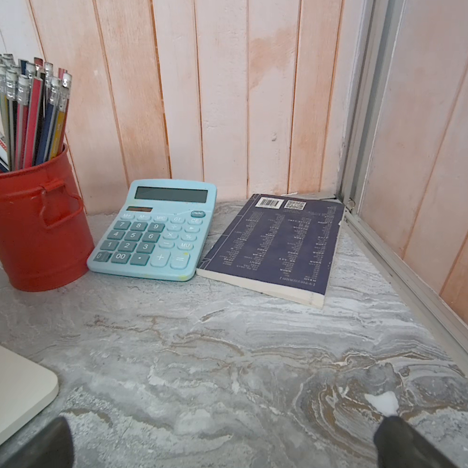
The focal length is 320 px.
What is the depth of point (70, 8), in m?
0.386
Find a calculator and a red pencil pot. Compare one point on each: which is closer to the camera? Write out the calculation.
Calculator: pixel (151, 243), depth ≈ 36.0 cm
Red pencil pot: pixel (29, 206), depth ≈ 28.8 cm
Compare the depths: 28.8 < 36.0
Answer: red pencil pot
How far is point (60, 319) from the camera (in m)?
0.299
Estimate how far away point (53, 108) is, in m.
0.269
